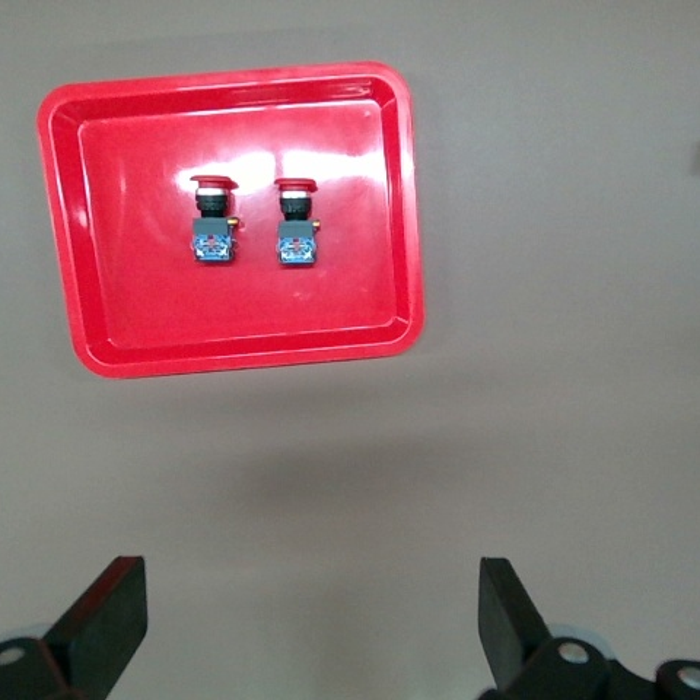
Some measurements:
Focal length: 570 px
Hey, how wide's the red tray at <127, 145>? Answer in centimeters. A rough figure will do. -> 33 cm, roughly.
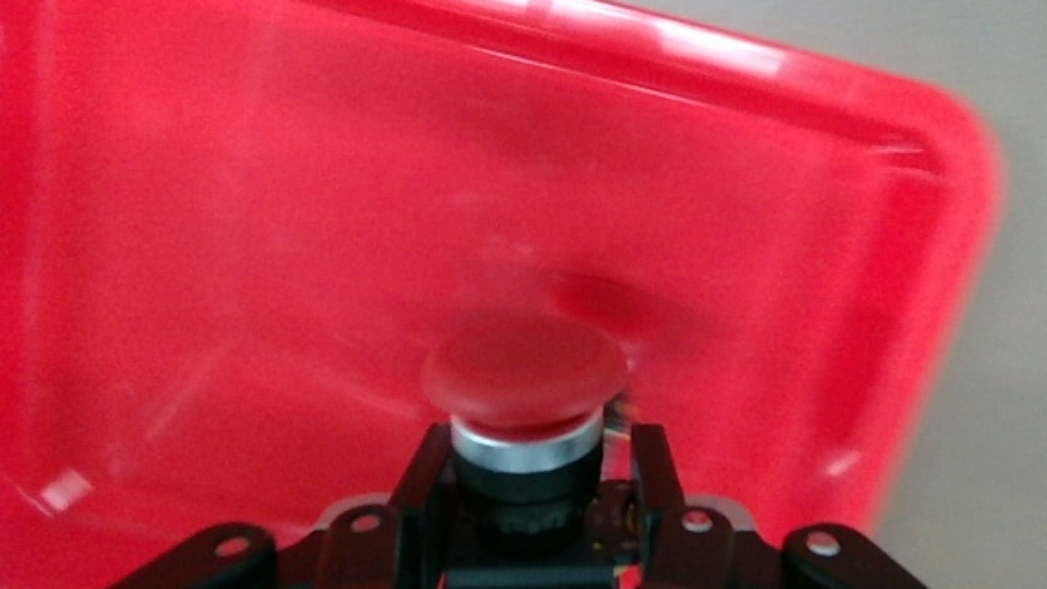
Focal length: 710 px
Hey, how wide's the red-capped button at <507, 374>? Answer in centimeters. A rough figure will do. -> 4 cm, roughly.
